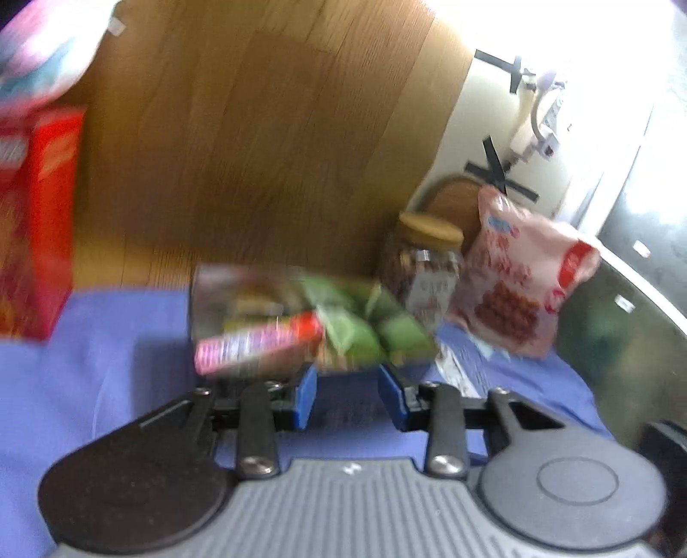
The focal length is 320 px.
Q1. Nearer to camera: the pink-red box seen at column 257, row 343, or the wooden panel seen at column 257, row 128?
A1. the pink-red box

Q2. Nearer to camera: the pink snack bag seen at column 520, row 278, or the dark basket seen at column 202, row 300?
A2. the dark basket

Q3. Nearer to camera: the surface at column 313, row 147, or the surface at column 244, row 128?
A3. the surface at column 244, row 128

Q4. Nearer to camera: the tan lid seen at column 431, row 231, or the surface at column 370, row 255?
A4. the tan lid seen at column 431, row 231

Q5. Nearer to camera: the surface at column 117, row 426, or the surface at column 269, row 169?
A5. the surface at column 117, row 426

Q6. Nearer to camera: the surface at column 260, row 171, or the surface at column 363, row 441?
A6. the surface at column 363, row 441

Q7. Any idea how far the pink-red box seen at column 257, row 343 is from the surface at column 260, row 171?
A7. roughly 8.1 inches

